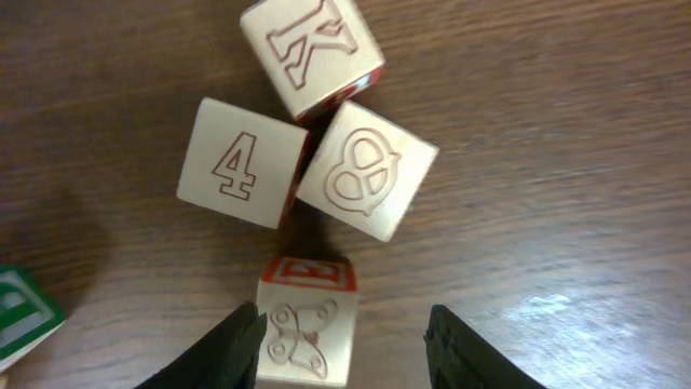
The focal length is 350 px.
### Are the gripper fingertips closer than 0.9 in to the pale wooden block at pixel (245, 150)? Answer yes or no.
No.

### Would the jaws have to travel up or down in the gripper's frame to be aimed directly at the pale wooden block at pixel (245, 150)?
up

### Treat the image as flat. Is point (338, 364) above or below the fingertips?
Below.

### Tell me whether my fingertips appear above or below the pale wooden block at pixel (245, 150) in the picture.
Below.

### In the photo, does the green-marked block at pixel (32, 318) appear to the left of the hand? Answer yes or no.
Yes.

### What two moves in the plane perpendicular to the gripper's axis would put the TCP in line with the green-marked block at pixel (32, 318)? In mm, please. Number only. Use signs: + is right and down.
[-113, 23]

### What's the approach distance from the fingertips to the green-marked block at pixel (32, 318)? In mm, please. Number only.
24

